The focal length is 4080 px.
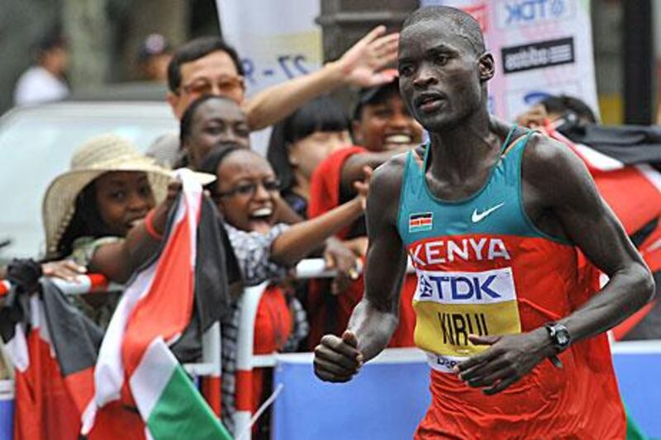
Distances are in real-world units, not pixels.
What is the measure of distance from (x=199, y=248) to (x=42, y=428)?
86cm

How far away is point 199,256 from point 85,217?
1.49 meters

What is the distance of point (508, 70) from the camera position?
17.5 metres

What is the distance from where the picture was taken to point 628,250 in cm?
1170

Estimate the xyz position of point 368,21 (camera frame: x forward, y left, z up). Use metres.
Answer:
(17.59, -0.16, 0.86)

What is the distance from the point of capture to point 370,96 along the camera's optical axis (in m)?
17.0

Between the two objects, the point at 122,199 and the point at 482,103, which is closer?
the point at 482,103

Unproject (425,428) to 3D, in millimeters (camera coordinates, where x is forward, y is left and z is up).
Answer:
(12289, -285, -628)

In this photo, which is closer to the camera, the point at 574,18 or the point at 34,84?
the point at 574,18

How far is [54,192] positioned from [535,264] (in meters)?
4.33

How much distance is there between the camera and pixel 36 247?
1995 centimetres

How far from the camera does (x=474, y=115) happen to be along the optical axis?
1180cm

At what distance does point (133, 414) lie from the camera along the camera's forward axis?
14.3 meters

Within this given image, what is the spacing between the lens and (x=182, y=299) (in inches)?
559

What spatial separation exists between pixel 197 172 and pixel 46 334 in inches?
55.4

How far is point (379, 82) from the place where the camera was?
1655cm

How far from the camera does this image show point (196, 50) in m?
18.1

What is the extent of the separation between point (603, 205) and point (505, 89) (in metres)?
5.94

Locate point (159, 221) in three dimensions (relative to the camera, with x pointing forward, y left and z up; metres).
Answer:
(14.41, 0.60, -0.01)

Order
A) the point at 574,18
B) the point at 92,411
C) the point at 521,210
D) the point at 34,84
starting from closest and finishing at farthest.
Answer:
the point at 521,210 < the point at 92,411 < the point at 574,18 < the point at 34,84

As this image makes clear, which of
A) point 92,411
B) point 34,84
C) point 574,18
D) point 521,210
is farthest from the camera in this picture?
point 34,84

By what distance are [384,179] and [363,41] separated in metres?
4.32

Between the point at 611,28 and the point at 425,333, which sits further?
the point at 611,28
